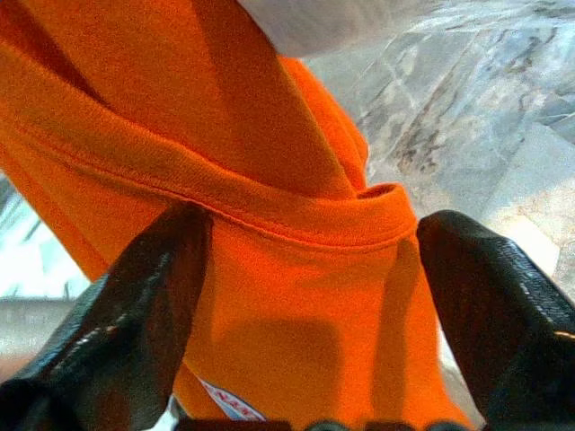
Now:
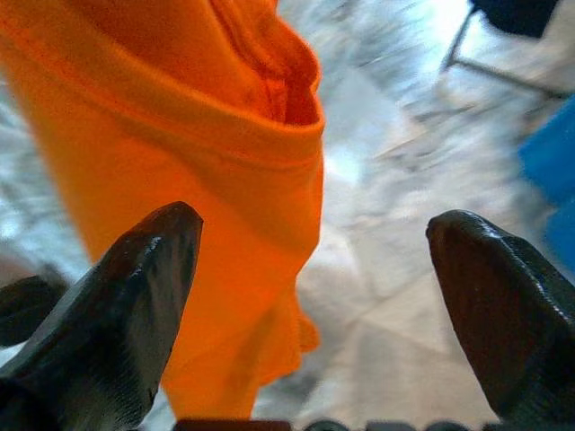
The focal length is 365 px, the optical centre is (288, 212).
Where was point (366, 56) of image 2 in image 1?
[557, 111]
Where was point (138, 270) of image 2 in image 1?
on the gripper
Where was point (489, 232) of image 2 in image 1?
on the gripper
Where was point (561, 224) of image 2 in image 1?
out of view
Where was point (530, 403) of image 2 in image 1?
on the gripper
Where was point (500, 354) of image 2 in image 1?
on the gripper
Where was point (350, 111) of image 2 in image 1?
[538, 180]
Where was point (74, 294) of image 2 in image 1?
on the gripper
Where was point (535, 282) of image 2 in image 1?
on the gripper
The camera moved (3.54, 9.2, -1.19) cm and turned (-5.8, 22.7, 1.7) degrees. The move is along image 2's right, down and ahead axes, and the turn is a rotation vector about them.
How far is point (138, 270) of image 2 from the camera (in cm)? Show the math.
Match in image 1: it moves with the camera, so can't triangulate
Depth: about 6.5 cm
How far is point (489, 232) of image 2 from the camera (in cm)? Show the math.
Match in image 1: it moves with the camera, so can't triangulate
Depth: about 7.8 cm
